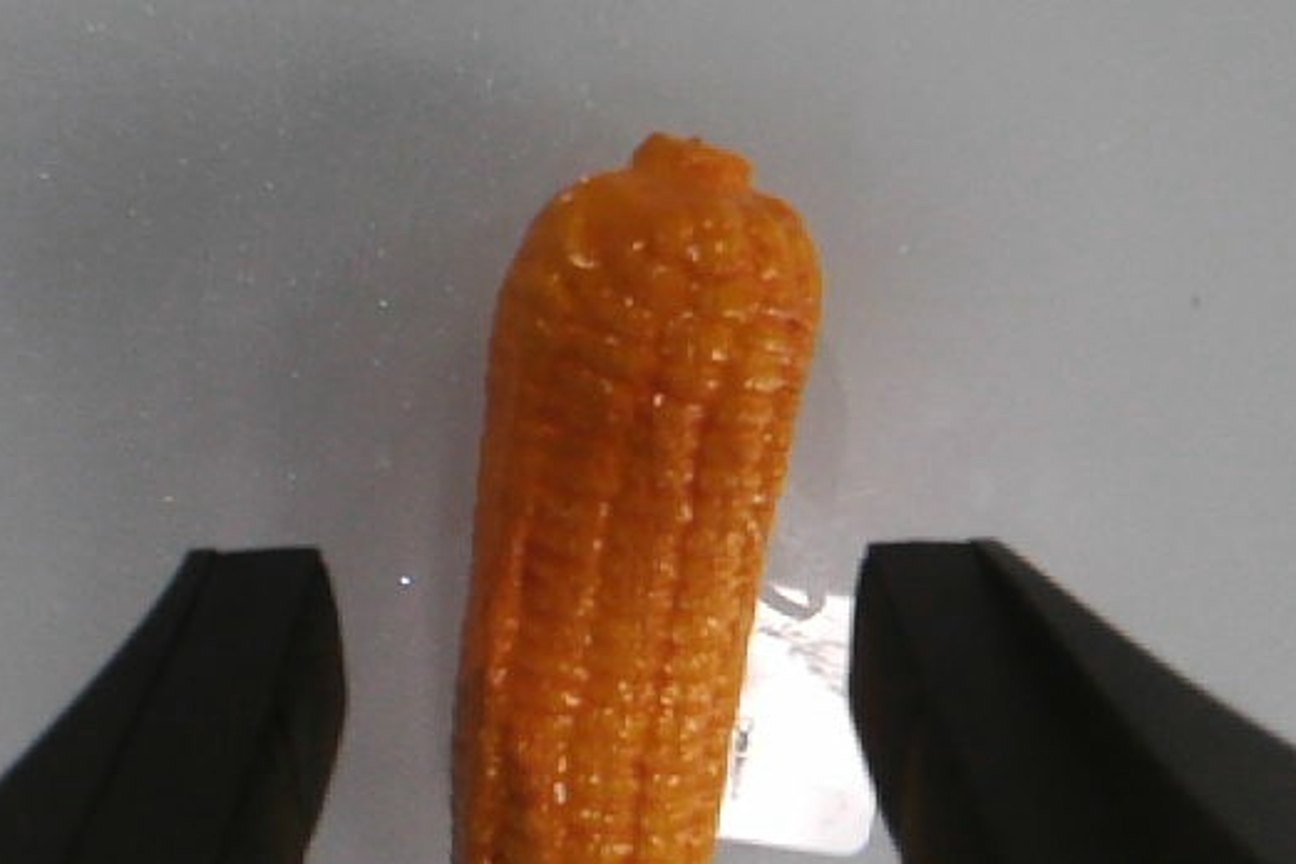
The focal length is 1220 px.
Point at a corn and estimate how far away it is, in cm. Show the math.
Position in the image: (659, 301)
Opposite edges: (476, 517), (760, 568)
Size in the image = √((760 − 476)² + (568 − 517)²) = 289 px
True size ≈ 4.0 cm
Depth = focal length × true size ÷ size in the image = 1220 × 4.0 ÷ 289 = 16.9 cm
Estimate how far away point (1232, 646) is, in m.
0.21
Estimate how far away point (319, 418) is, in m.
0.21
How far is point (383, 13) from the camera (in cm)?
20.5
